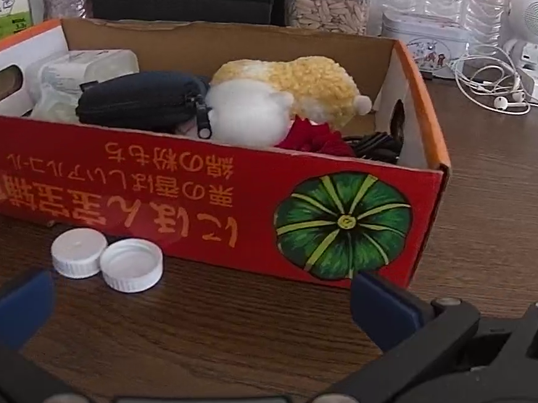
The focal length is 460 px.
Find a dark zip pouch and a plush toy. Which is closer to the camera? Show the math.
Dark zip pouch: pixel (141, 101), depth ~ 23.8 cm
Plush toy: pixel (326, 95), depth ~ 28.5 cm
Compare the depths: 23.8 < 28.5
Closer to the camera: dark zip pouch
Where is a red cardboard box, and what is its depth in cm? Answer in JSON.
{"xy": [316, 218], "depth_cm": 18.8}
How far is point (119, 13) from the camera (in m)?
0.61
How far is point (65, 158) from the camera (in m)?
0.21
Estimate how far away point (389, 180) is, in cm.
17.0
